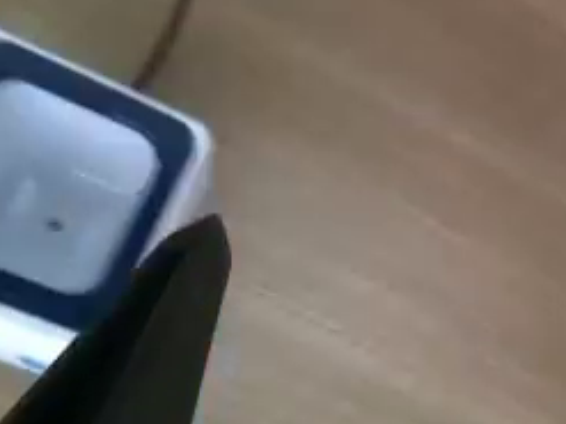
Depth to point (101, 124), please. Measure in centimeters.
About 31.3 centimeters.

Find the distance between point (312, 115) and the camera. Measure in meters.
About 0.401 meters.

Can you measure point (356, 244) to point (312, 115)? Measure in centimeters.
About 7.1 centimeters.

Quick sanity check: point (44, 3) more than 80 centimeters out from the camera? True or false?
False.

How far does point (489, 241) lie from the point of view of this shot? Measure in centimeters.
About 39.9 centimeters.

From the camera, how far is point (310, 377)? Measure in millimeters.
About 365 millimeters.

